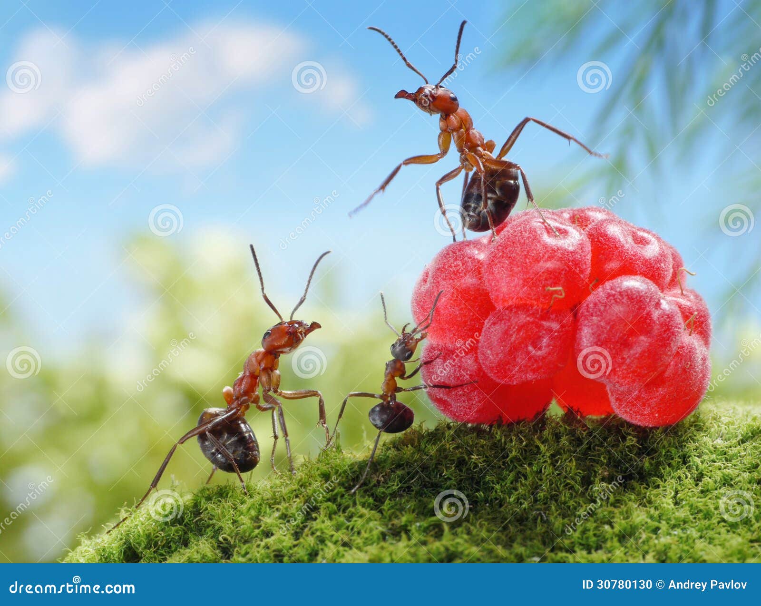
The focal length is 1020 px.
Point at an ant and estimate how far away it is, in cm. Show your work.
Pixel: (243, 393)
Endpoints: (111, 530), (328, 251)
Span in pixels = √((328 − 111)² + (530 − 251)²) = 353 px
Real span ≈ 1.3 cm
Depth = focal length × real span / span in pixels = 1020 × 1.3 / 353 = 3.8 cm
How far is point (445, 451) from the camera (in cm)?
3.7
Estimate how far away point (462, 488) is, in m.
0.035
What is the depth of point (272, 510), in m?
0.036
